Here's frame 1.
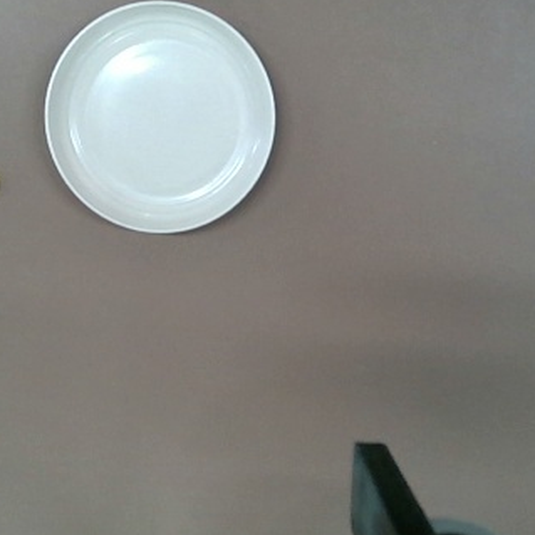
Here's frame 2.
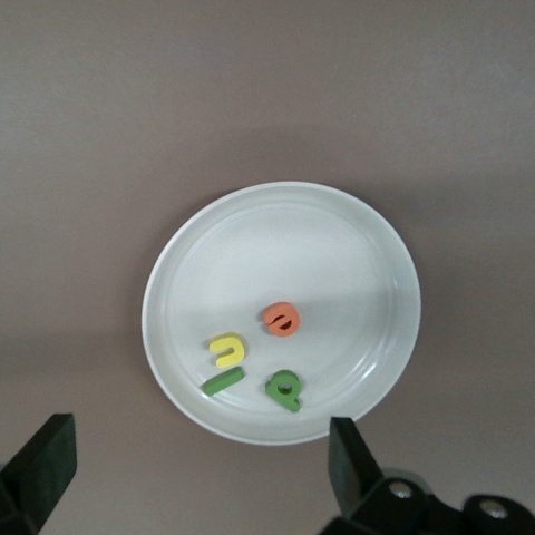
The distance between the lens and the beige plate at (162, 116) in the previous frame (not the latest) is twenty-three inches.
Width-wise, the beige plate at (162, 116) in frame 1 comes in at eight inches.
